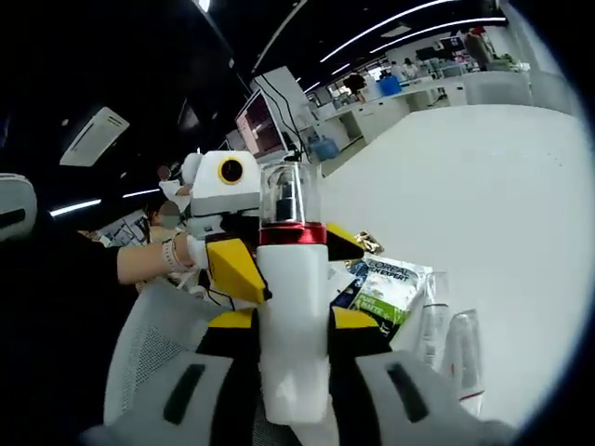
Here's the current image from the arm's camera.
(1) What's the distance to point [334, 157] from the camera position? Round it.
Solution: I'd say 342 centimetres.
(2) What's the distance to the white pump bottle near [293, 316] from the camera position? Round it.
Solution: I'd say 9 centimetres.
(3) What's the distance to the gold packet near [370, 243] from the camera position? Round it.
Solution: I'd say 29 centimetres.
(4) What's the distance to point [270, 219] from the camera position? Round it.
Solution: I'd say 10 centimetres.
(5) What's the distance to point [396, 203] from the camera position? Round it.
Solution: I'd say 33 centimetres.
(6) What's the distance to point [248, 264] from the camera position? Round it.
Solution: I'd say 9 centimetres.
